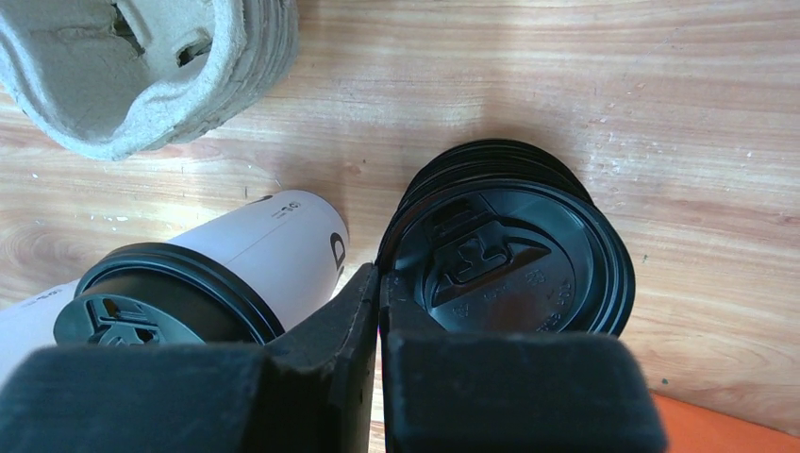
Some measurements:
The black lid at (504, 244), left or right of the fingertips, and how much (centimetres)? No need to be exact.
5 centimetres to the right.
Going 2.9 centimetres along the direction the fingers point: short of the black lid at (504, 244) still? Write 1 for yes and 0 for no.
0
